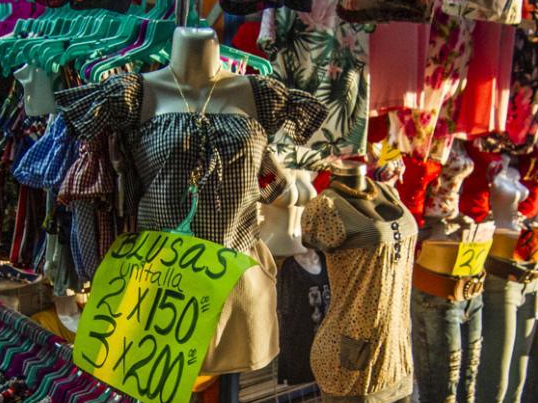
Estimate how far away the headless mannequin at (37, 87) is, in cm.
230.3
